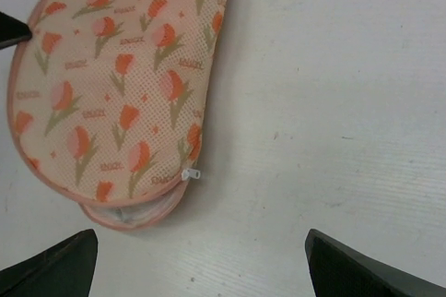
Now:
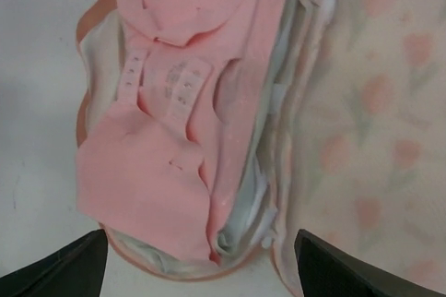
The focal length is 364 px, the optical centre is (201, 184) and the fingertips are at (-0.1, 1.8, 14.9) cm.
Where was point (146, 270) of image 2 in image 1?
[112, 230]
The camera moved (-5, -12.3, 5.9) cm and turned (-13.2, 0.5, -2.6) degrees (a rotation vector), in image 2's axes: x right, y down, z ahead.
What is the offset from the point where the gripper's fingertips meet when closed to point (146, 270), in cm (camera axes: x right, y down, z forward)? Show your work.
Match in image 1: (112, 230)
Lens distortion: small
Corrected for the turn = (112, 230) rotated by (13.2, -0.5, 2.6) degrees = (109, 142)
Shift in y = 142 - 270 = -128 px
Pixels from centre = 142 - 184 = -42 px
Depth = (focal length * move down - pixels from centre * move ahead) / shift = (364 * (-12.3) - (-42) * 5.9) / (-128) = (-4477.2 - (-247.8)) / (-128) = -4229.4 / (-128) = 33.0 cm
Right of the camera = (x - centre x) * depth / focal length = (146 - 201) * 33.0 / 364 = -5.0 cm
Down from the camera = (y - centre y) * depth / focal length = (270 - 184) * 33.0 / 364 = 7.8 cm
From the fingertips = (right, down, depth) - fingertips = (-5.0, 7.8, 33.0) - (-0.1, 1.8, 14.9) = (-4.9, 6.0, 18.1) cm
If I closed now, would that point be between the fingertips? no
